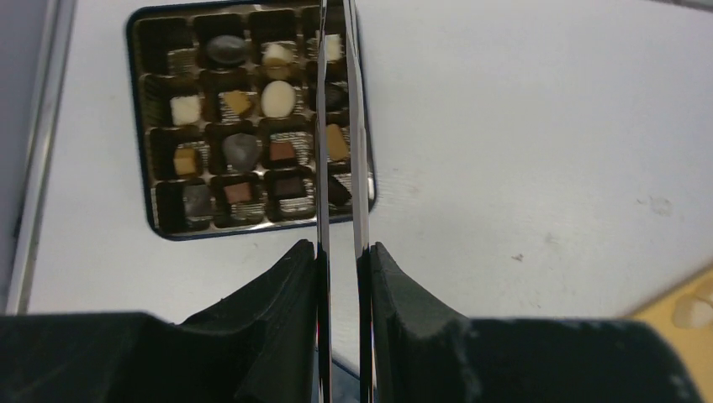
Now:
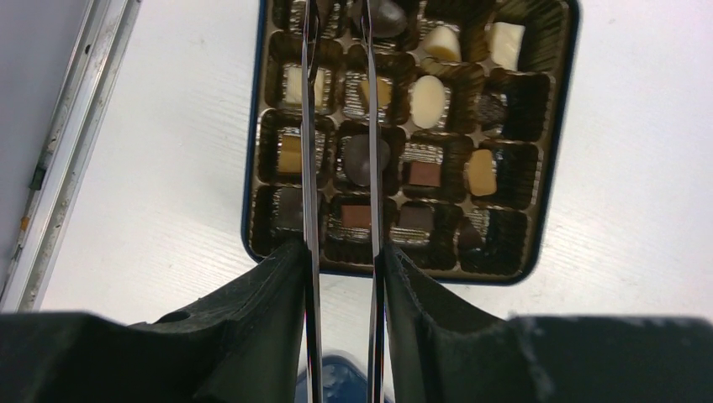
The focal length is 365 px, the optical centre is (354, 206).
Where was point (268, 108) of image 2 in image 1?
[152, 128]
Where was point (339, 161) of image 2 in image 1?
[224, 159]
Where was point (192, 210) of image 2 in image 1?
[130, 223]
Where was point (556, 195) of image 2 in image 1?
[414, 148]
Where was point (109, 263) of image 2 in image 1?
[76, 277]
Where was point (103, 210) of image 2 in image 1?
[65, 237]
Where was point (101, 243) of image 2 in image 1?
[67, 263]
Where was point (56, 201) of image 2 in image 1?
[30, 240]
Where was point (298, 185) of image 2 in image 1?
[193, 181]
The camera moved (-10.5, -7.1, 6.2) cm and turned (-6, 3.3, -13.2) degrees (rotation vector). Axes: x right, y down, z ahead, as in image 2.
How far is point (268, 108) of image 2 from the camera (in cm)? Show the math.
Same point in image 1: (152, 128)
Lens distortion: small
Corrected for the turn = (152, 128) rotated by (6, -3.3, 13.2) degrees = (146, 33)
Parallax in x = 146 − 268 = -122 px
Pixels from centre = 146 − 354 = -208 px
Depth = (focal length × move right − pixels from centre × move ahead) ÷ parallax = (365 × (-10.5) − (-208) × 6.2) ÷ (-122) = (-3832.5 − (-1289.6)) ÷ (-122) = -2542.9 ÷ (-122) = 20.8 cm
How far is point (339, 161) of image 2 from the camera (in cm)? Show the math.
Same point in image 1: (224, 159)
Lens distortion: small
Corrected for the turn = (224, 159) rotated by (6, -3.3, 13.2) degrees = (216, 86)
Parallax in x = 216 − 339 = -123 px
Pixels from centre = 216 − 354 = -138 px
Depth = (focal length × move right − pixels from centre × move ahead) ÷ parallax = (365 × (-10.5) − (-138) × 6.2) ÷ (-123) = (-3832.5 − (-855.6)) ÷ (-123) = -2976.9 ÷ (-123) = 24.2 cm
